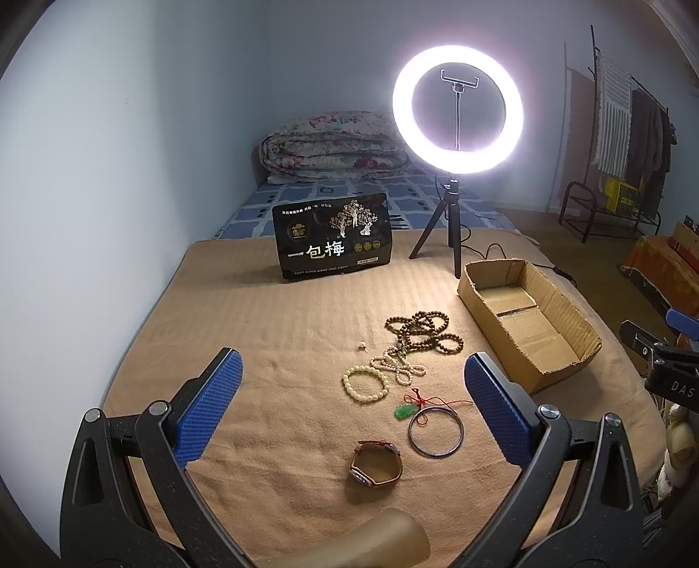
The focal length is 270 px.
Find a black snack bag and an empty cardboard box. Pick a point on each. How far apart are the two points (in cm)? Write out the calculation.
Black snack bag: at (334, 236), depth ≈ 52.8 cm
Empty cardboard box: at (524, 323), depth ≈ 40.3 cm
Offset in the image plane ≈ 37.7 cm
Depth offset = 52.8 − 40.3 = 12.5 cm
Distance = √(offset in the image plane² + depth offset²) = √(37.7² + 12.5²) = 39.7 cm
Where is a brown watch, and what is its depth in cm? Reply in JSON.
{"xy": [375, 463], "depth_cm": 24.9}
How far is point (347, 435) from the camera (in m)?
0.280
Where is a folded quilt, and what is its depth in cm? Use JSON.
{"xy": [332, 147], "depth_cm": 112.2}
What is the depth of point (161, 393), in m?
0.303
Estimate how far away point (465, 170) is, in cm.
46.8
